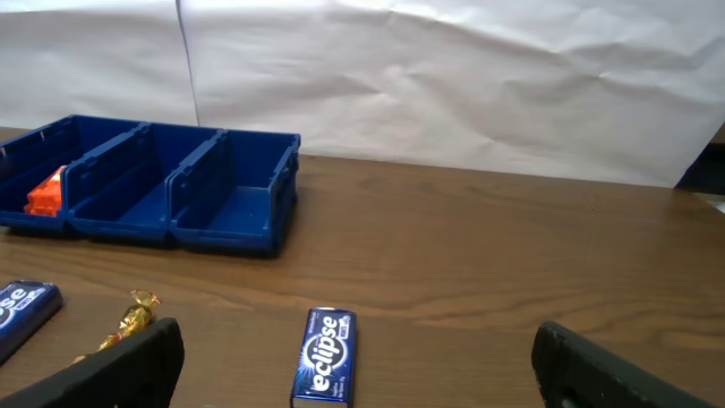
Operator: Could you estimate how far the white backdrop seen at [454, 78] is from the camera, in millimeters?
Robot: 544
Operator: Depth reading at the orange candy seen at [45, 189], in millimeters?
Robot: 383
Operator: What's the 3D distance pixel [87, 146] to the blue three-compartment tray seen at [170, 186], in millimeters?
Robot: 231
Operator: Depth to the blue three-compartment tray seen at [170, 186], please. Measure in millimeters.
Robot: 346
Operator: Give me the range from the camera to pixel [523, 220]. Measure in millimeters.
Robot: 495
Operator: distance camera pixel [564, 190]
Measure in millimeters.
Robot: 581
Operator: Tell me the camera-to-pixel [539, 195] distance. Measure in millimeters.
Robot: 562
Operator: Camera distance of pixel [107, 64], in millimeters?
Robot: 563
